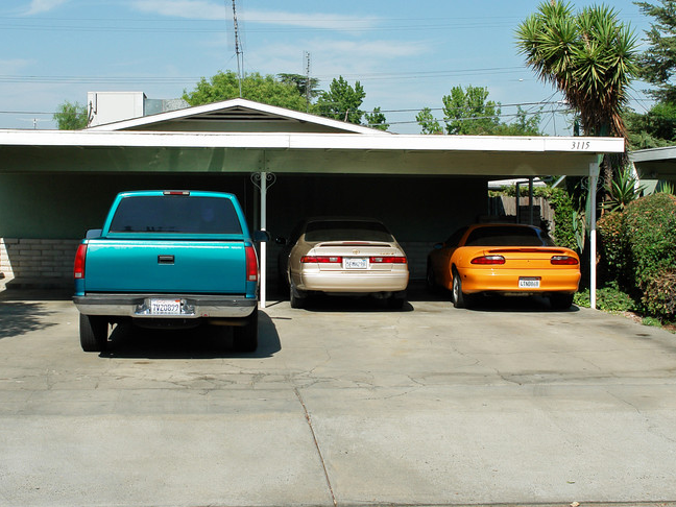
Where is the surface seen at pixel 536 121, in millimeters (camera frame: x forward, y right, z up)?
(77657, 17350, 11558)

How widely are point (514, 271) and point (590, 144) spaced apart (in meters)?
2.50

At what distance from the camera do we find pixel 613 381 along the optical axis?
887 cm

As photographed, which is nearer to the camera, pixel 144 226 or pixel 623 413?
pixel 623 413

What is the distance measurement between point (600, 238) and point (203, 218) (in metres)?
9.00

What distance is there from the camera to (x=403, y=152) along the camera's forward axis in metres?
15.3

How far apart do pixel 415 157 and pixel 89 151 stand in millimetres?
5627

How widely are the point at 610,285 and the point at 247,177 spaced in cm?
776

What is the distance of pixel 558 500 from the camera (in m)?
5.54

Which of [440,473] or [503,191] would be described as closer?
[440,473]

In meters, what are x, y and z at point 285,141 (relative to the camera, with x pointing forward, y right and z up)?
(13.57, -0.81, 1.73)

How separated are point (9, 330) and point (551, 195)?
41.1 ft

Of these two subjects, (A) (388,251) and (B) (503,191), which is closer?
(A) (388,251)

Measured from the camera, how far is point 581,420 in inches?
289

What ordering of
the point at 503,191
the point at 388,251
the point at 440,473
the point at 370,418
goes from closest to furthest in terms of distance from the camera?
the point at 440,473 → the point at 370,418 → the point at 388,251 → the point at 503,191

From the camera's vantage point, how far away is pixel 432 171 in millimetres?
15675

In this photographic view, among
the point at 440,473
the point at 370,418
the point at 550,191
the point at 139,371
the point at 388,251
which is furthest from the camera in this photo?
the point at 550,191

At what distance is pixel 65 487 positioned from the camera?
18.0 feet

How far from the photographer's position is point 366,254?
1317 centimetres

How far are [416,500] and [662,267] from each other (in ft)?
29.9

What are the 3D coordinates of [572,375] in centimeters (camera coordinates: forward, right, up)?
(916, 237, -123)

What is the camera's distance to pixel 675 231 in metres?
13.4

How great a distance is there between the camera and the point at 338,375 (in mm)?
8989
